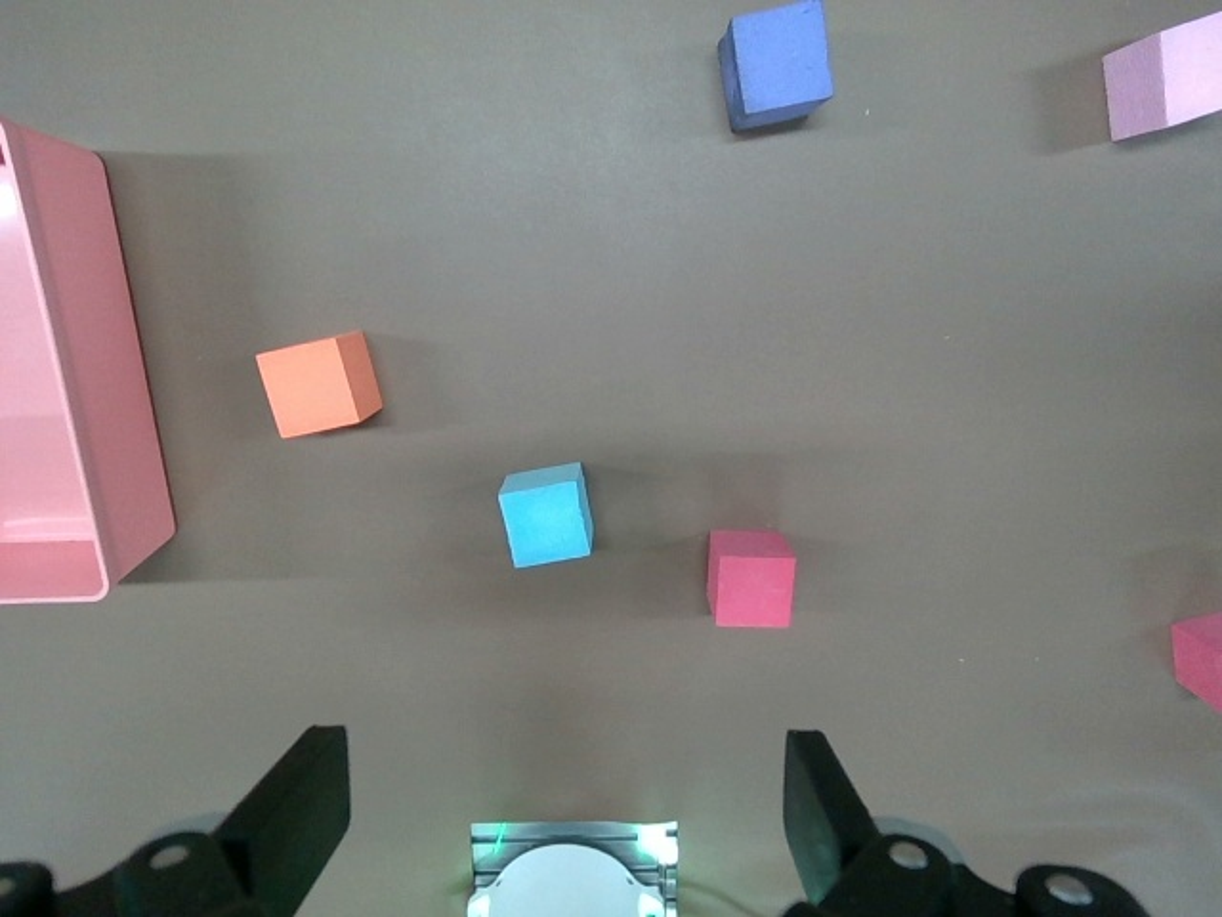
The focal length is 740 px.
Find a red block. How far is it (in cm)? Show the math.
Location: (749, 577)
Edges: (752, 530), (752, 627)
Apparent size = 627 - 530 = 97 px
Physical size ≈ 8.0 cm
Depth = focal length * physical size / apparent size = 740 * 8.0 / 97 = 61.0 cm
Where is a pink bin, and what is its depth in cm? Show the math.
Location: (119, 432)
Edges: (87, 149), (87, 600)
Apparent size = 600 - 149 = 451 px
Physical size ≈ 32.0 cm
Depth = focal length * physical size / apparent size = 740 * 32.0 / 451 = 52.5 cm
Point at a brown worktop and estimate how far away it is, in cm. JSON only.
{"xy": [919, 287], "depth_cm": 56.9}
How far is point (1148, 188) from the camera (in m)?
0.551
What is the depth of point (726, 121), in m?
0.537
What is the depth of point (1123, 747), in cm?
67.7
